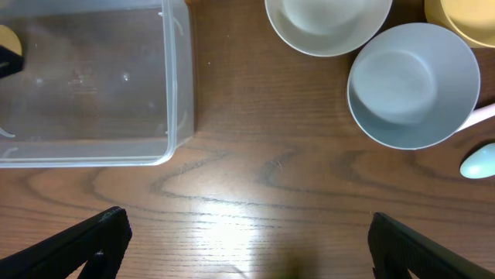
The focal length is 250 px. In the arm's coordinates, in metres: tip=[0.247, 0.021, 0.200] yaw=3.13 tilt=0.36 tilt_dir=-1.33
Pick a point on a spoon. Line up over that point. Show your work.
Spoon: at (480, 163)
Where the gripper would land: (261, 152)
Error right in the image ≈ 0.242 m
Error up in the image ≈ -0.006 m
Image right, in the arm's axes = (cos(yaw), sin(yaw)) = (cos(3.13), sin(3.13)) = (-1.000, 0.012)
Image up, in the arm's axes = (-sin(yaw), cos(yaw)) = (-0.012, -1.000)
Move = error right × image right + error up × image up = 0.242 × (-1.000, 0.012) + (-0.006) × (-0.012, -1.000) = (-0.242, 0.009) m
New position = tip + move = (0.247, 0.021) + (-0.242, 0.009) = (0.005, 0.030) m
Distance to move = √((-0.242)² + 0.009²) = 0.242 m
Lined up already (within 0.02 m)? 0.242 ≥ 0.02, so no
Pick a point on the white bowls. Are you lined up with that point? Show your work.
White bowls: at (413, 86)
Where the gripper would land: (261, 152)
Error right in the image ≈ 0.169 m
Error up in the image ≈ 0.079 m
Image right, in the arm's axes = (cos(yaw), sin(yaw)) = (cos(3.13), sin(3.13)) = (-1.000, 0.012)
Image up, in the arm's axes = (-sin(yaw), cos(yaw)) = (-0.012, -1.000)
Move = error right × image right + error up × image up = 0.169 × (-1.000, 0.012) + 0.079 × (-0.012, -1.000) = (-0.170, -0.077) m
New position = tip + move = (0.247, 0.021) + (-0.170, -0.077) = (0.077, -0.056) m
Distance to move = √((-0.170)² + (-0.077)²) = 0.187 m
Lined up (within 0.02 m)? 0.187 ≥ 0.02, so no
